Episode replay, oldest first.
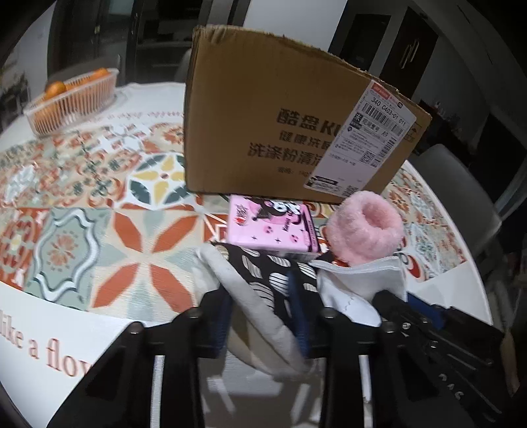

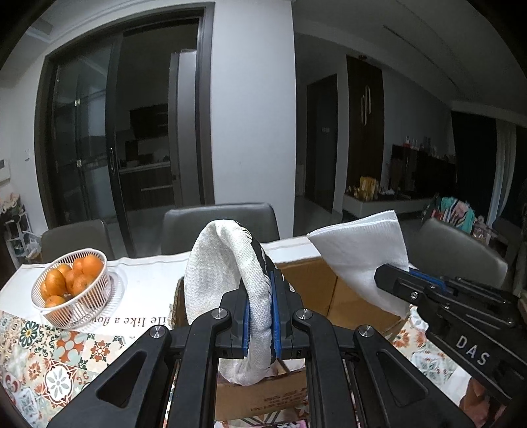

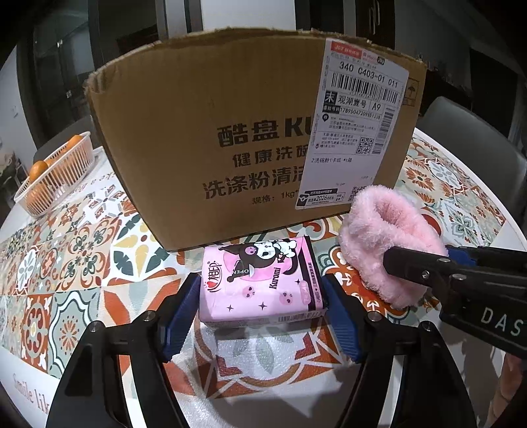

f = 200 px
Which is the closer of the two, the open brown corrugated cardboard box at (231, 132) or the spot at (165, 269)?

the open brown corrugated cardboard box at (231, 132)

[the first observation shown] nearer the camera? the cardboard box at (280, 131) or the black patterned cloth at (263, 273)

the black patterned cloth

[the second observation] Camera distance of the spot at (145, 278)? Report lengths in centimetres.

44.7 cm

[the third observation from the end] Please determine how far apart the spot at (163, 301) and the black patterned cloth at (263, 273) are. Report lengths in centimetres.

7.4 cm

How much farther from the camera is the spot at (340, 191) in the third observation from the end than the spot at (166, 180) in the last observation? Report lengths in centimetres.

10.1 cm

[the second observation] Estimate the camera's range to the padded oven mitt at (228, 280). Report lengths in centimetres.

13.2 cm

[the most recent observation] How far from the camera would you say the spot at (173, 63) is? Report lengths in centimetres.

6.5 cm

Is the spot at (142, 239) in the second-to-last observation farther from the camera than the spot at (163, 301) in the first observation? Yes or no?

yes

